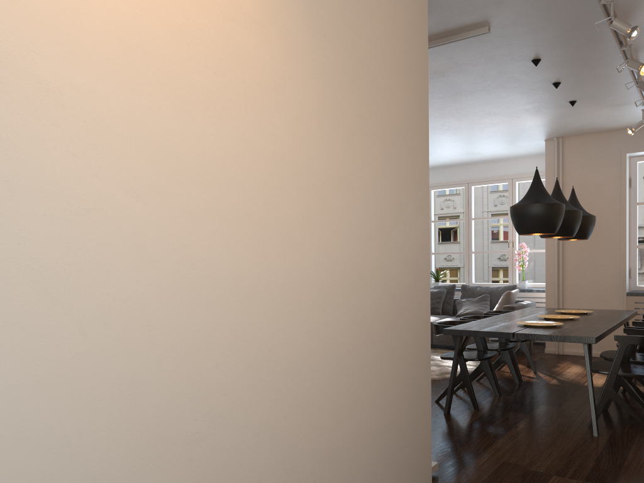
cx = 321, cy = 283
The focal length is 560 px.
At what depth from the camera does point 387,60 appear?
2.40 metres

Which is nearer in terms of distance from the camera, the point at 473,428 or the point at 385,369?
the point at 385,369

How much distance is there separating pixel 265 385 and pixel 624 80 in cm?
476

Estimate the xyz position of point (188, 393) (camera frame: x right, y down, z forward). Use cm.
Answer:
(-36, 30, 150)

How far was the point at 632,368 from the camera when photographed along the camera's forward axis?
408cm

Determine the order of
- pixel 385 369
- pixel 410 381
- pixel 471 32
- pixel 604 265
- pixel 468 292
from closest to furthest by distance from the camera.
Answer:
pixel 385 369 < pixel 410 381 < pixel 471 32 < pixel 604 265 < pixel 468 292

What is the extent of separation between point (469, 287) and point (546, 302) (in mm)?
1250

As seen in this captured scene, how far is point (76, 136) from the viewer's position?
1233 mm

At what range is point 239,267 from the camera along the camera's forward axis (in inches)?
65.3

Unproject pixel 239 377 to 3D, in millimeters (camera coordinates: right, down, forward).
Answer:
(-245, 280, 1662)

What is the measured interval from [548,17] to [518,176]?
16.2 feet

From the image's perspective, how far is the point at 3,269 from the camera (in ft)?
3.63

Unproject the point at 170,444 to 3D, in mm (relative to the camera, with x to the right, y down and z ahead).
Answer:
(-396, 420, 1449)

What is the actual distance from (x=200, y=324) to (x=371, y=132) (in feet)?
3.91

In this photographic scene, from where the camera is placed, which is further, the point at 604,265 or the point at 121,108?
the point at 604,265

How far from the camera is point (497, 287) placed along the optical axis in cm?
804

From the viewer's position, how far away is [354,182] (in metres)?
2.19

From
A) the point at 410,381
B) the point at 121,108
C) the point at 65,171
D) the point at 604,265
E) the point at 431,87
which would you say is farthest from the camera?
the point at 604,265

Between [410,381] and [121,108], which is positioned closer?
[121,108]

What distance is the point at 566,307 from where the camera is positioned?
7158 millimetres

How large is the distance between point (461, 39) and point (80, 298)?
3540 millimetres

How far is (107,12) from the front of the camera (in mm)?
1294

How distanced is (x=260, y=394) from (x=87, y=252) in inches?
28.4
